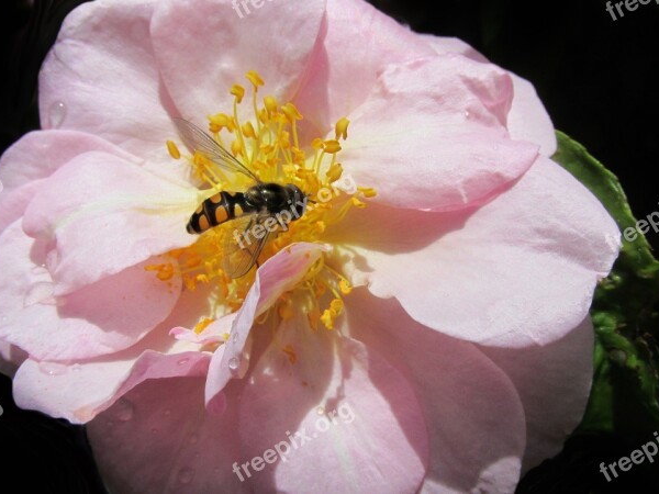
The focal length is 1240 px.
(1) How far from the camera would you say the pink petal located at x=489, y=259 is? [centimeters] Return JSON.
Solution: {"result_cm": 11.0}
